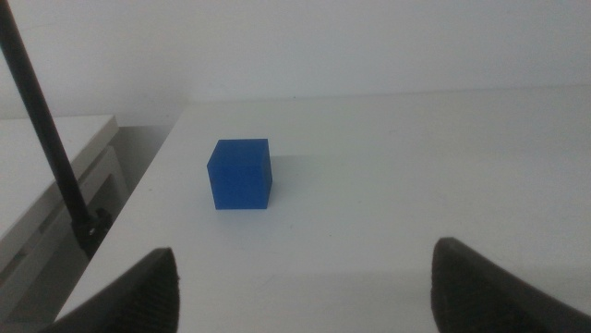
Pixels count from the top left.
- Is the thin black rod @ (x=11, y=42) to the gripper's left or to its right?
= left
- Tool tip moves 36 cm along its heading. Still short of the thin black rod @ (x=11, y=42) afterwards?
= Nope
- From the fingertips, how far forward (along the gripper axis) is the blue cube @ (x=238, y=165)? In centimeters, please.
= 24.0
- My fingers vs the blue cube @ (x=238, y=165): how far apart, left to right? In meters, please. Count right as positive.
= -0.053
